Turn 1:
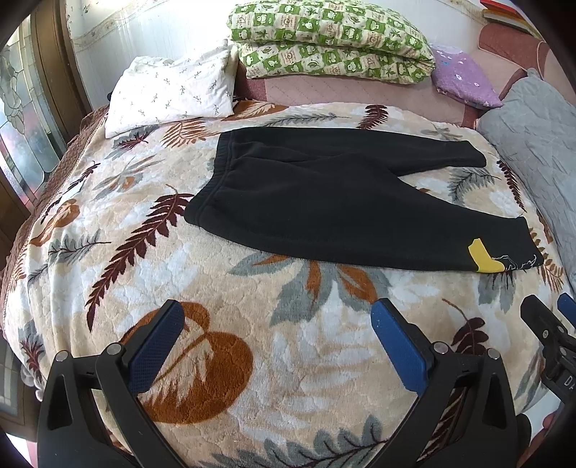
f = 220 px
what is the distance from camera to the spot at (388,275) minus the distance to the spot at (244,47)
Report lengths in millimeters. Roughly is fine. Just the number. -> -210
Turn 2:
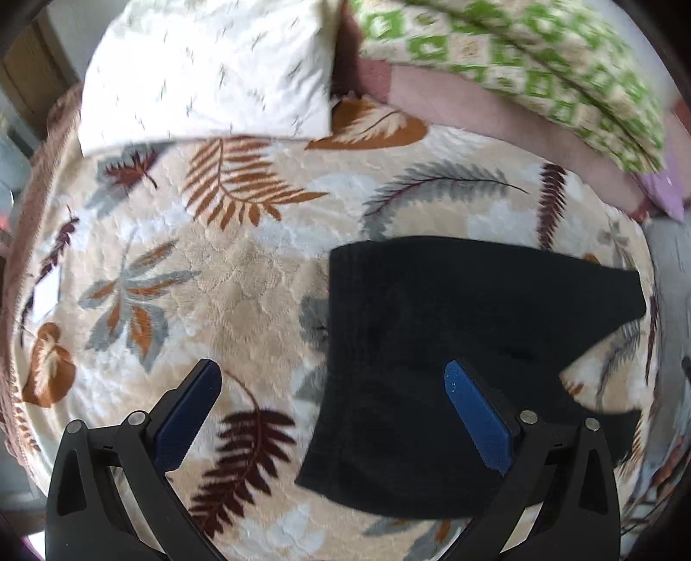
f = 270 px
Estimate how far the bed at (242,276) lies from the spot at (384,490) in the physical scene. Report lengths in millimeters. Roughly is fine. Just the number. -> 217
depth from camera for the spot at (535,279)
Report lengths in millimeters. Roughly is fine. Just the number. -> 226
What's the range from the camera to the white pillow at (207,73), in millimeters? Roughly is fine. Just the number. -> 201
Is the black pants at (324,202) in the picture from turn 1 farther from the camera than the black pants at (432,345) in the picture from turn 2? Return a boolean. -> true
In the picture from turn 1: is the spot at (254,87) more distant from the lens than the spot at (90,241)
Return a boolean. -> true
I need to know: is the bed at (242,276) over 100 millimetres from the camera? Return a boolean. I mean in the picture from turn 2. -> true
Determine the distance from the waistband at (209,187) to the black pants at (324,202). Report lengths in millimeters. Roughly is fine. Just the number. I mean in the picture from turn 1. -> 144
